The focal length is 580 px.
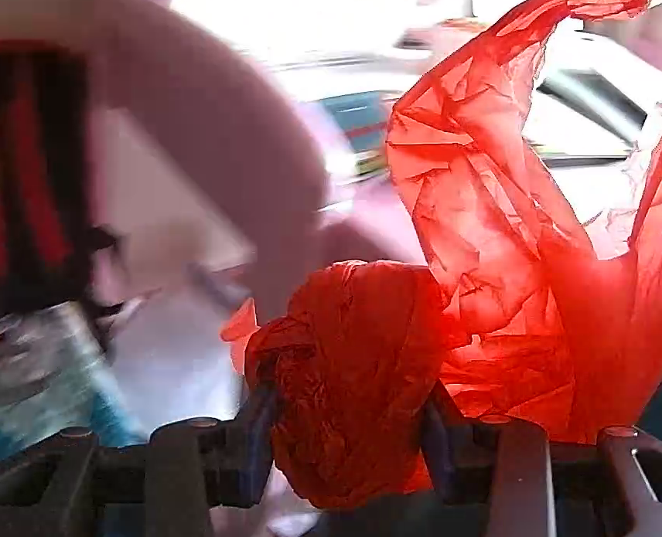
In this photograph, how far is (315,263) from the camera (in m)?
0.380

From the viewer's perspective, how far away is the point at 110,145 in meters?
0.722

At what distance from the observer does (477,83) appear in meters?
0.135

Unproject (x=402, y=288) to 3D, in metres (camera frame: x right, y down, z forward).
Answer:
(0.016, 0.005, 0.130)

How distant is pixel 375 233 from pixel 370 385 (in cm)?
23.2

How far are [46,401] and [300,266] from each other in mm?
423

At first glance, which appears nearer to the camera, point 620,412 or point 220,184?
point 620,412

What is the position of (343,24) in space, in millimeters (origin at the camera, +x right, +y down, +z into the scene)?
(14, -283, 631)

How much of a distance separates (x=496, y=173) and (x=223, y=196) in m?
0.355

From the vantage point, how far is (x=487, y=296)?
0.132 meters

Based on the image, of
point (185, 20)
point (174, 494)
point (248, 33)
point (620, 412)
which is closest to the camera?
point (174, 494)

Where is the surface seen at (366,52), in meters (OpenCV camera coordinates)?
(0.036, -0.226, 0.575)

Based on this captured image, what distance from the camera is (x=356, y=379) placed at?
0.411 ft

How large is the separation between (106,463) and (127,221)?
80.6 cm

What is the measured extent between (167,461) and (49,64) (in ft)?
2.149

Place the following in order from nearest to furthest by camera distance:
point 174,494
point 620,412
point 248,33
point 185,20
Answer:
1. point 174,494
2. point 620,412
3. point 185,20
4. point 248,33

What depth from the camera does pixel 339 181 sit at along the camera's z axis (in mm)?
346

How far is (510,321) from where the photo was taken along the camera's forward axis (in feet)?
0.426

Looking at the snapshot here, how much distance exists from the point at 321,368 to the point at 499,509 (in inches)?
2.51

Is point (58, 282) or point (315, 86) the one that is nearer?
point (315, 86)

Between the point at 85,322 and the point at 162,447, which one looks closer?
the point at 162,447

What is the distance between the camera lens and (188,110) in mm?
496

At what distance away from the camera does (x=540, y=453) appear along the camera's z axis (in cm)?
8.4
